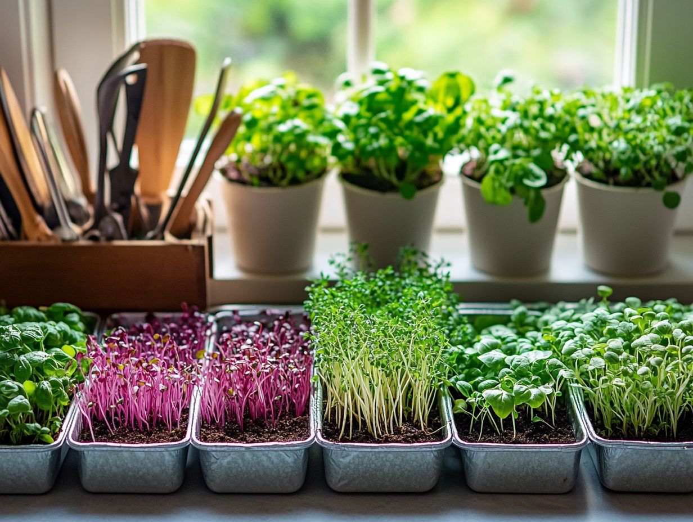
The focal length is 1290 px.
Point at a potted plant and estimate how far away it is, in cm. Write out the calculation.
Position in the image: (380, 376)
Edge pixels: (380, 490), (382, 270)
Size in the image = √((382 - 380)² + (490 - 270)²) = 220 px
True size ≈ 20.6 cm
Distance = focal length · true size / size in the image = 1290 · 20.6 / 220 = 120.8 cm
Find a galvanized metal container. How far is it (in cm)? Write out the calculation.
Position in the image: (129, 456)
Edge pixels: (129, 492), (131, 313)
Size in the image = √((131 - 129)² + (492 - 313)²) = 179 px
True size ≈ 16.1 cm
Distance = focal length · true size / size in the image = 1290 · 16.1 / 179 = 116.0 cm
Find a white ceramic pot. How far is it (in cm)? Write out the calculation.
Position in the image: (625, 227)
Edge pixels: (578, 198), (668, 253)
Size in the image = √((668 - 578)² + (253 - 198)²) = 105 px
True size ≈ 11.9 cm
Distance = focal length · true size / size in the image = 1290 · 11.9 / 105 = 146.2 cm
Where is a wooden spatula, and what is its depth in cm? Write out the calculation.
Position in the image: (163, 114)
Edge pixels: (152, 218), (172, 39)
Size in the image = √((172 - 152)² + (218 - 39)²) = 180 px
True size ≈ 20.1 cm
Distance = focal length · true size / size in the image = 1290 · 20.1 / 180 = 144.1 cm
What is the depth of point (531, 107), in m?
1.42
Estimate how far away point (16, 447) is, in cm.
114.1
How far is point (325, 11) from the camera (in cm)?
158.9
